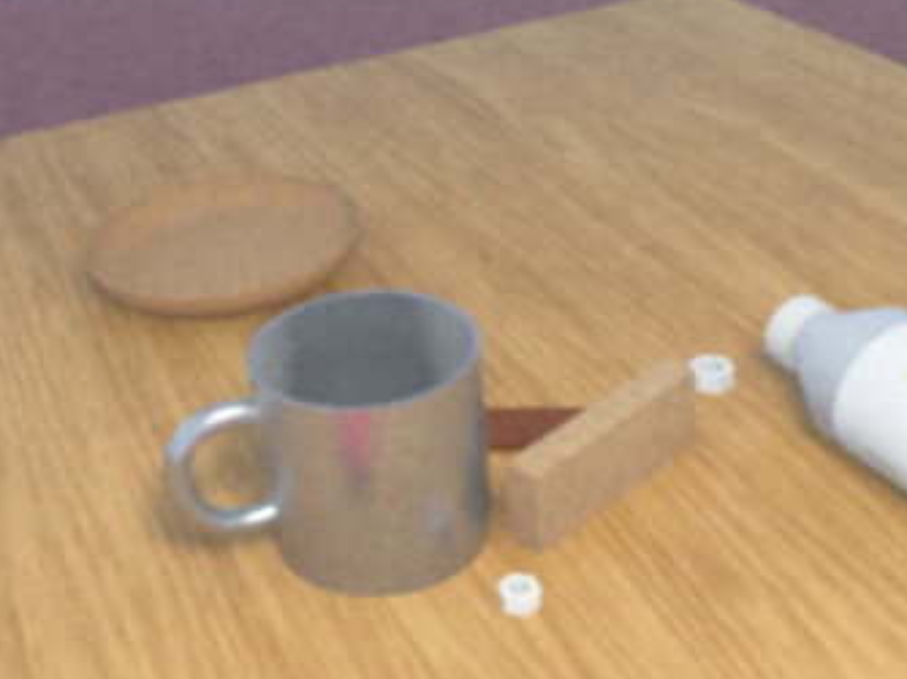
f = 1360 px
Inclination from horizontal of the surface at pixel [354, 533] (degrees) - 90 degrees
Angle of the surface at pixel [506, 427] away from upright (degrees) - 90 degrees
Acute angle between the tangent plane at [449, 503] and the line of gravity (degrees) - 0 degrees
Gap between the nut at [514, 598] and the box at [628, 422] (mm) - 19 millimeters
